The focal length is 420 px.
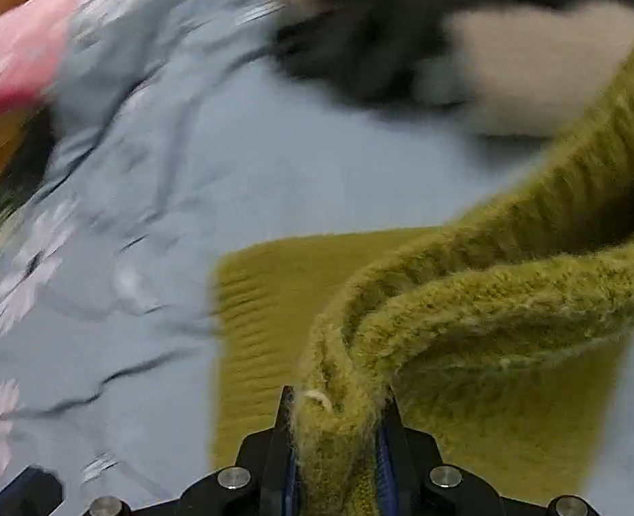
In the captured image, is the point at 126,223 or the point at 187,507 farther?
the point at 126,223

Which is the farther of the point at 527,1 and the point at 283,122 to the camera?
the point at 283,122

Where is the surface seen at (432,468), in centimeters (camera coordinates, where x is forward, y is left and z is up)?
(7.9, -2.5, -4.5)

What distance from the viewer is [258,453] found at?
90mm

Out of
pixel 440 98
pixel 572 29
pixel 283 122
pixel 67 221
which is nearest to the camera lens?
pixel 572 29

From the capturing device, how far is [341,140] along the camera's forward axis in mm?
380

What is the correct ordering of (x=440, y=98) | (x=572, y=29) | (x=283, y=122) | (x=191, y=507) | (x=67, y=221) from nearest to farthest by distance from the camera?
(x=191, y=507) < (x=572, y=29) < (x=440, y=98) < (x=283, y=122) < (x=67, y=221)

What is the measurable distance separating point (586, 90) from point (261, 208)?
302mm

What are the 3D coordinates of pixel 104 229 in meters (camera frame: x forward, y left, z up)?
(0.492, 0.275, 0.041)

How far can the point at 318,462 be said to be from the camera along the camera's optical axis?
9.0 centimetres

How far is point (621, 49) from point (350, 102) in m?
0.27

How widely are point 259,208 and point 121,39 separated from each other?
0.45m

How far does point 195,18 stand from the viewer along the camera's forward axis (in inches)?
23.62

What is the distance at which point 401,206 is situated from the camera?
32.2 centimetres

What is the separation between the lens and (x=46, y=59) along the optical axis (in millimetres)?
558

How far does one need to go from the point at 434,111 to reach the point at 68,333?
1.527 feet

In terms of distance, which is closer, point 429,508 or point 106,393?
point 429,508

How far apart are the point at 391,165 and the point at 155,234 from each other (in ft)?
0.84

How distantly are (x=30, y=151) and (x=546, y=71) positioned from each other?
1145mm

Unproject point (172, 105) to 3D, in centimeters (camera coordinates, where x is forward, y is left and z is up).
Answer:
(49.2, 18.6, 19.8)

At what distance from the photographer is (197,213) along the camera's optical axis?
1.385 ft

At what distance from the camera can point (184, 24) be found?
0.60m

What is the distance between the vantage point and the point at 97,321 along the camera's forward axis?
0.41 m
